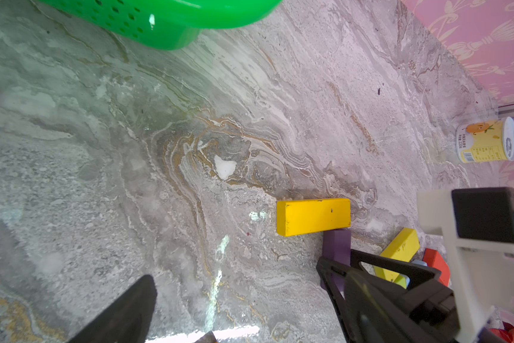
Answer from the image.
The red block at [432, 257] closer than 200 millimetres to the fingertips?
(A) No (B) Yes
A
The green basket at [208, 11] closer than 50 millimetres to the fingertips?
(A) Yes (B) No
B
The purple block at [336, 243] closer than 300 millimetres to the fingertips?
(A) Yes (B) No
A
